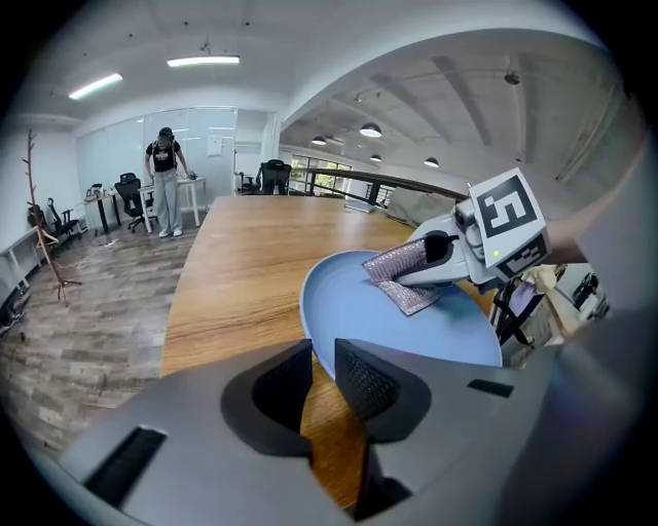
Identify the one closer to the camera: point (299,266) or point (281,312).
=> point (281,312)
Please report the distance between the lens and point (372,307).
=> roughly 18.0 cm
Does the camera see point (191,276) at a greater distance than point (348,146)?
=> no
